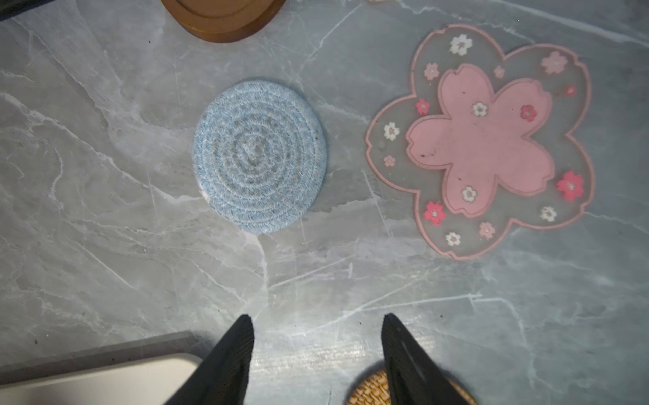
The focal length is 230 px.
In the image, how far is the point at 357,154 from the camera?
172mm

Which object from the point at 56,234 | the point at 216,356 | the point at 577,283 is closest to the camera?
the point at 216,356

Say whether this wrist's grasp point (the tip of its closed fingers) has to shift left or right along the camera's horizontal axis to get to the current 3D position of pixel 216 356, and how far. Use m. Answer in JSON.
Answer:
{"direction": "left", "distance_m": 0.030}

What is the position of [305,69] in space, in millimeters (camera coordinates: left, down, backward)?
(9, -92, -176)

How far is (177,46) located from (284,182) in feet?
0.45

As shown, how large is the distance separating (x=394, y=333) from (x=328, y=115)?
0.14 m

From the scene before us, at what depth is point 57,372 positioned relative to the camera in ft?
0.64

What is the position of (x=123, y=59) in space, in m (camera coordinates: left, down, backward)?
(0.162, -0.108, -0.191)

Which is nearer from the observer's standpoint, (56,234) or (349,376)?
(349,376)

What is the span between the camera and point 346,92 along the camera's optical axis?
0.567ft

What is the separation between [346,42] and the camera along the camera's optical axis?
17.3cm

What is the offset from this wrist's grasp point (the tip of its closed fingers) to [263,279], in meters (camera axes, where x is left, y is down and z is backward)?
(0.040, 0.011, -0.084)

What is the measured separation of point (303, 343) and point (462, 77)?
220 mm

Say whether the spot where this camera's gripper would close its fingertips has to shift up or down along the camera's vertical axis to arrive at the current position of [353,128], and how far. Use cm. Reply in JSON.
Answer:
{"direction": "up", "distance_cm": 9.9}

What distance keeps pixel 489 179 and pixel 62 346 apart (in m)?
0.37

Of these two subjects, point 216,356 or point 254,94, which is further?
point 254,94

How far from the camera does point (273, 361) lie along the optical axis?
17.7cm

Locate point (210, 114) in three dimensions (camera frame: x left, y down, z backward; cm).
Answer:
(8.5, -6.2, -18.3)

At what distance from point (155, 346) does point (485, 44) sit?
13.17 inches

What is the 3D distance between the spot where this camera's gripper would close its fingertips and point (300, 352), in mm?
102

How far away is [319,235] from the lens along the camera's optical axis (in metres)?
0.17

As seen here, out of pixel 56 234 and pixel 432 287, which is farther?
pixel 56 234

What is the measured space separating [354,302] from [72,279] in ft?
0.78

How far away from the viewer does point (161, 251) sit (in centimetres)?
18.6

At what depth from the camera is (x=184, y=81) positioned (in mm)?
185

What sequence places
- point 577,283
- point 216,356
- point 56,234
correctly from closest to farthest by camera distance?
point 216,356, point 577,283, point 56,234

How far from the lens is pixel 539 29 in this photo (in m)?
0.16
